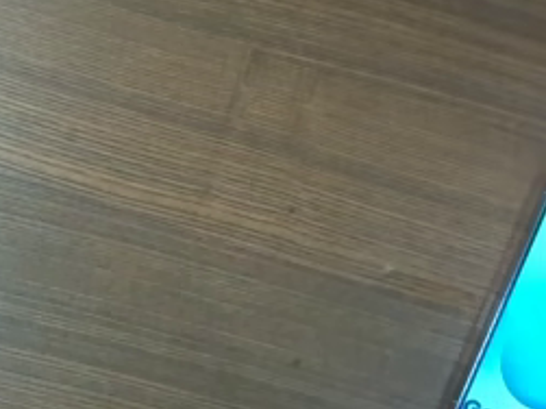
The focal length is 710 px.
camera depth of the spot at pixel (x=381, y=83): 407 mm.
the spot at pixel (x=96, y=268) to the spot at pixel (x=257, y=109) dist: 121 mm.
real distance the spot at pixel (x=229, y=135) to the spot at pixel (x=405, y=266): 117 mm.
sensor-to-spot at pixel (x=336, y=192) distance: 394 mm.
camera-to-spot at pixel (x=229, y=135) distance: 383 mm.
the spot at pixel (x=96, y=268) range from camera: 358 mm.
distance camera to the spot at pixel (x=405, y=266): 400 mm.
